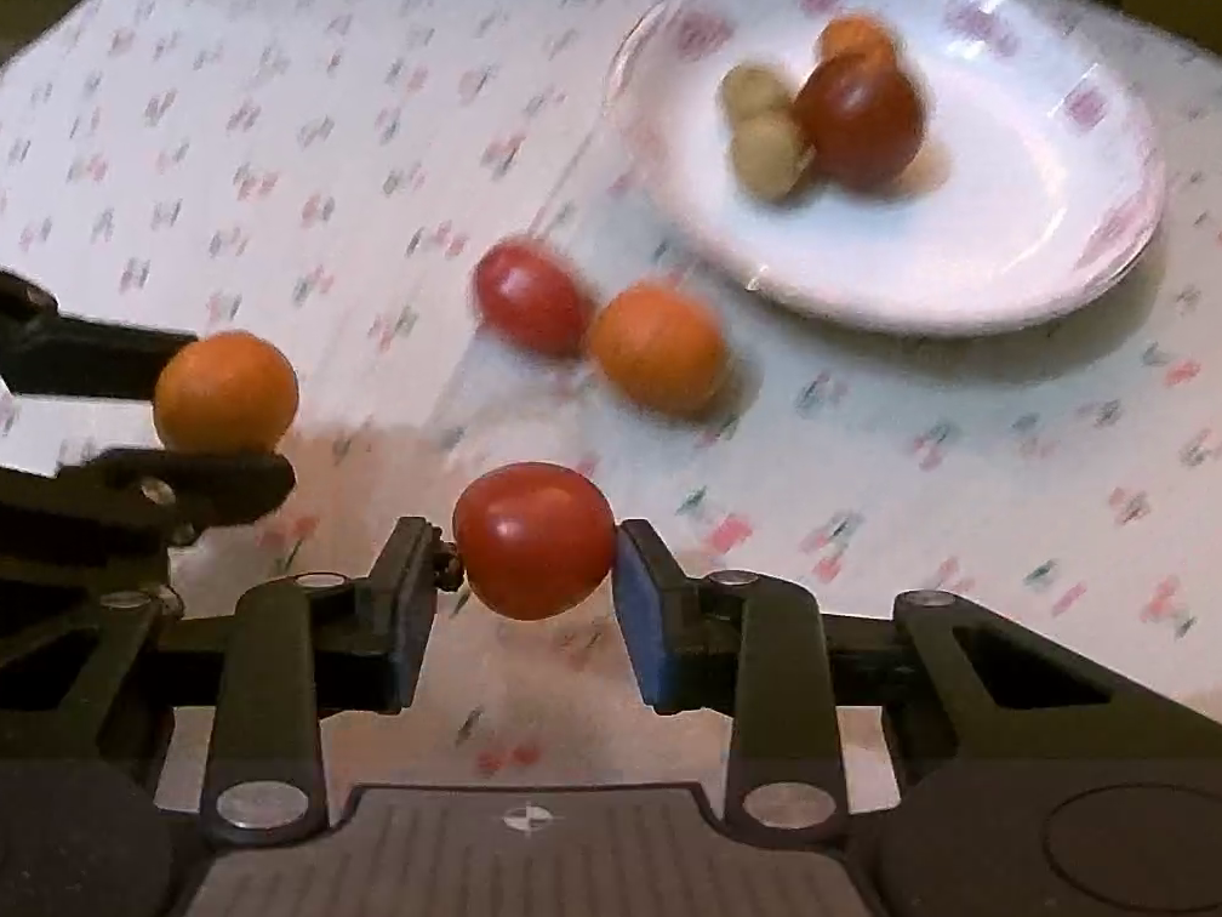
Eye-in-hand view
Before I do anything, I need to know how wide the round red tomato at (529, 528) is. Answer in meters. Answer: roughly 0.024 metres
Is the round red tomato at (529, 528) nearer the camera than the orange fruit at (226, 391), or is it the reverse? Answer: the round red tomato
camera to the white floral plate at (1027, 205) distance pls
Answer in meters. Answer: roughly 0.259 metres
